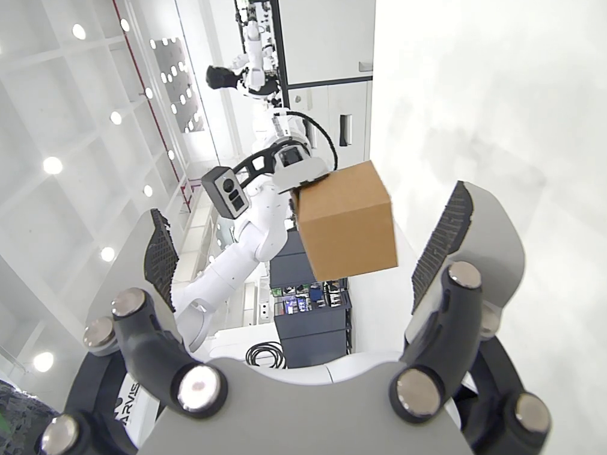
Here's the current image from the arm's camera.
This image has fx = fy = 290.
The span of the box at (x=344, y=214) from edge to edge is 8 cm.
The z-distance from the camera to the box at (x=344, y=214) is 24 cm.
